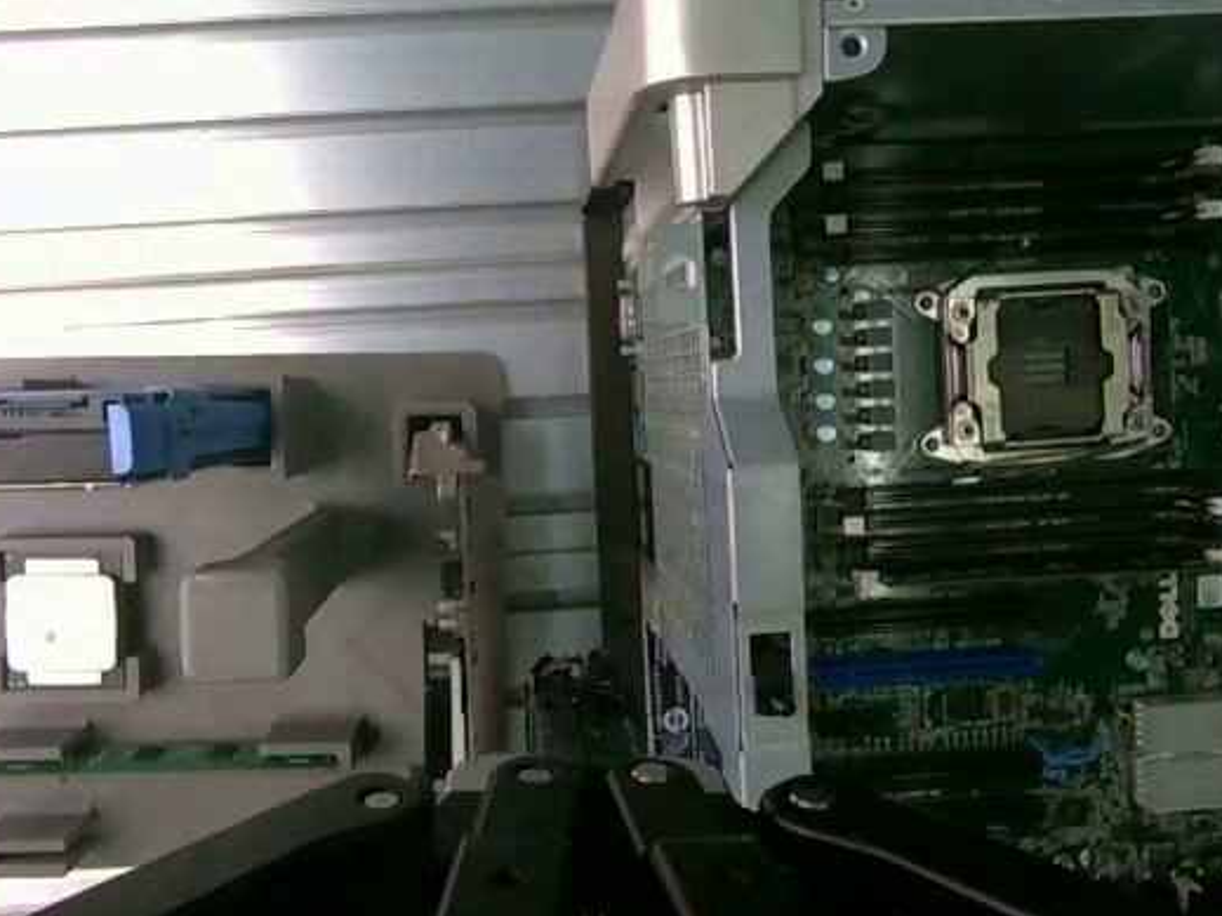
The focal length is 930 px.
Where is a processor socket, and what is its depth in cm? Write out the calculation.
Location: (1044, 347)
Edge pixels: (942, 370), (1149, 362)
Size in pixels = √((1149 − 942)² + (370 − 362)²) = 207 px
Actual size ≈ 8.5 cm
Distance from the camera = focal length × actual size / size in pixels = 930 × 8.5 / 207 = 38.2 cm
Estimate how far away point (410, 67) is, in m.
0.374
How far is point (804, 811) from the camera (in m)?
0.101
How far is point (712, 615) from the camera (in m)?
0.242
